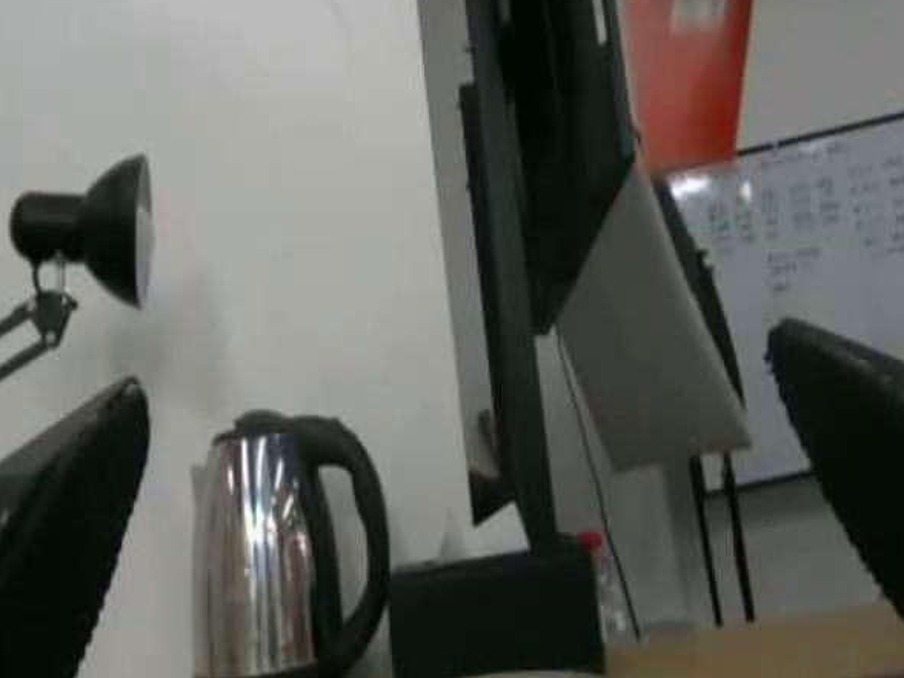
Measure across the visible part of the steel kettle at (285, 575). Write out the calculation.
Actual span ~ 19.5 cm
Endpoints: (194, 575), (389, 575)
Span in pixels = 389 - 194 = 195 px
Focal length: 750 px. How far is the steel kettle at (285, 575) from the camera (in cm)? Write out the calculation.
Distance = focal length * actual span / span in pixels = 750 * 19.5 / 195 = 75.0 cm
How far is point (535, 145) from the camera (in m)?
1.10
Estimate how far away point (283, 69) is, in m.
0.92
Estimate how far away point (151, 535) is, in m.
0.88
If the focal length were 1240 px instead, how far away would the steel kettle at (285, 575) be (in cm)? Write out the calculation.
Distance = focal length * actual span / span in pixels = 1240 * 19.5 / 195 = 124.0 cm
